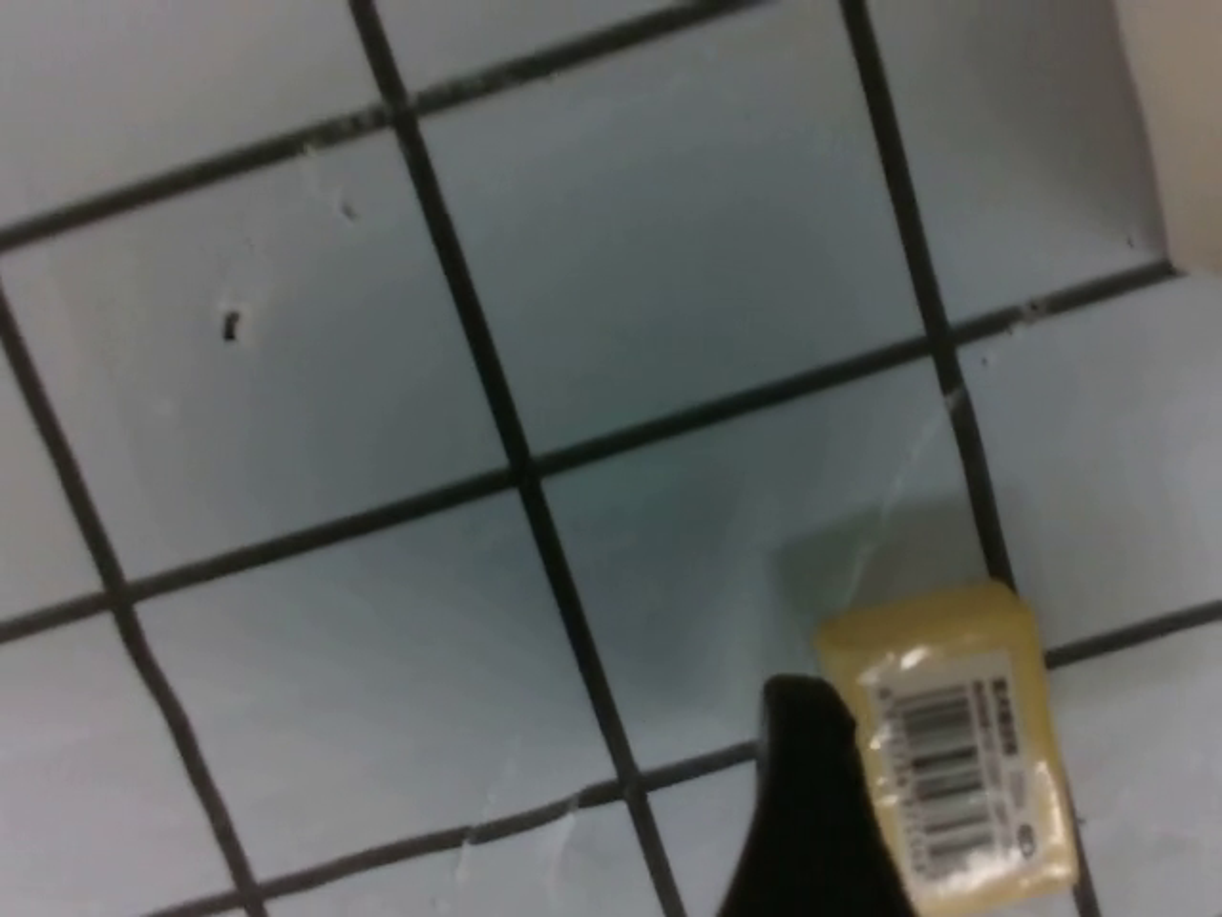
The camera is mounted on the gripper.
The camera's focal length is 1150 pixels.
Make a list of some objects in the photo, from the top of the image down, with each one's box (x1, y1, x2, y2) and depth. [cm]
1. beige object: [1115, 0, 1222, 273], 11.9 cm
2. yellow soap bar: [815, 583, 1077, 917], 13.5 cm

